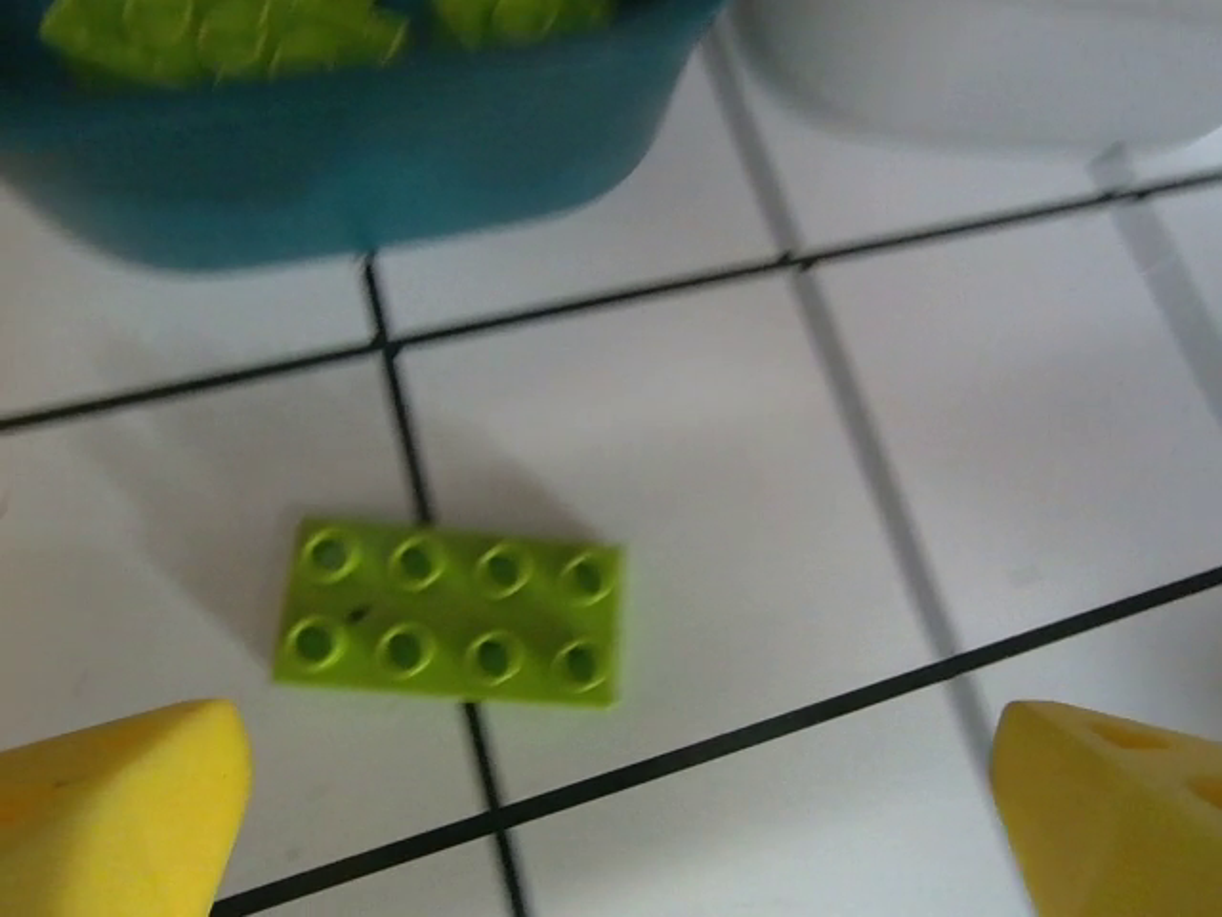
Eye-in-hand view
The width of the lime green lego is 1.2 inches.
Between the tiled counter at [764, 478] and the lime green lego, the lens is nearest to the lime green lego.
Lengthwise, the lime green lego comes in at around 2.5 inches.
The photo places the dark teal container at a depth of 5.0 inches.
